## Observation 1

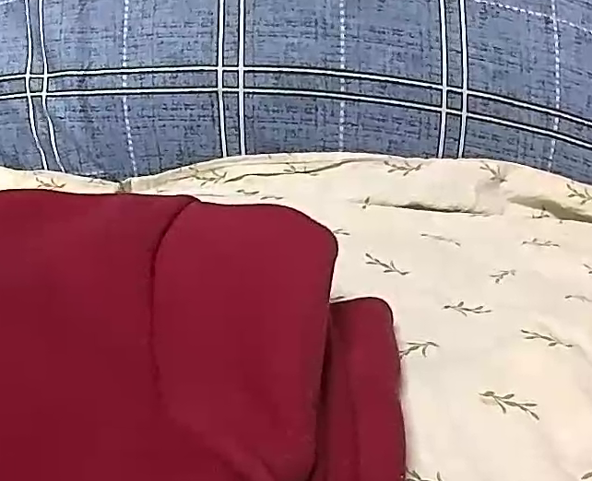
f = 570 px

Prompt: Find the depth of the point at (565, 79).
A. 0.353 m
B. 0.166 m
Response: A

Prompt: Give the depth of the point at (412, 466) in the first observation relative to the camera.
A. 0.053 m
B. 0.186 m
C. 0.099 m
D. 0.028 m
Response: B

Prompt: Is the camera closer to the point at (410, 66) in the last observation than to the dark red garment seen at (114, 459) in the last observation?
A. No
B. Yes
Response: A

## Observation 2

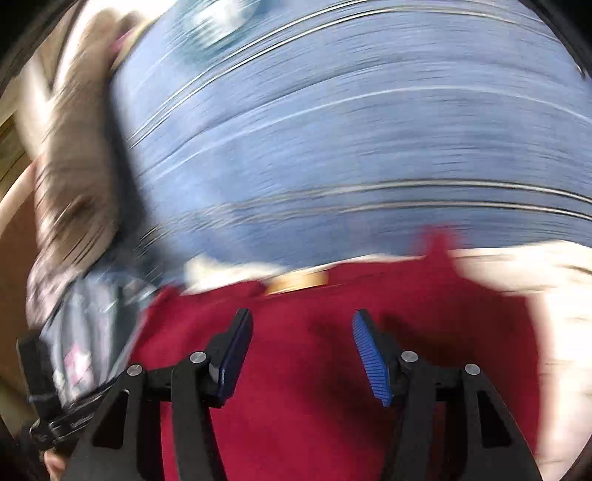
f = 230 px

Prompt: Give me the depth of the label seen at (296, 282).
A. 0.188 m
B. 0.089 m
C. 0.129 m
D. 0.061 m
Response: A

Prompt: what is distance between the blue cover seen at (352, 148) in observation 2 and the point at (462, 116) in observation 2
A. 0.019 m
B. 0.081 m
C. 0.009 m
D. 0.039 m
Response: B

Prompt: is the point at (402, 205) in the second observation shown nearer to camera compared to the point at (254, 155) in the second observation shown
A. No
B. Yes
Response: B

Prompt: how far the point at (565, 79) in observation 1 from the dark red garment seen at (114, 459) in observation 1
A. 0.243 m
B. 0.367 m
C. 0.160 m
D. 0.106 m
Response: B

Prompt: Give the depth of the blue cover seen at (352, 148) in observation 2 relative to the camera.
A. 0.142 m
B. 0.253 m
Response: A

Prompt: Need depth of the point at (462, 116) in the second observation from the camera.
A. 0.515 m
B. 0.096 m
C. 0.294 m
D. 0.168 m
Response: B

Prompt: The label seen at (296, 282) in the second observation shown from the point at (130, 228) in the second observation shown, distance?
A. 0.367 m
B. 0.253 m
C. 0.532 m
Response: A

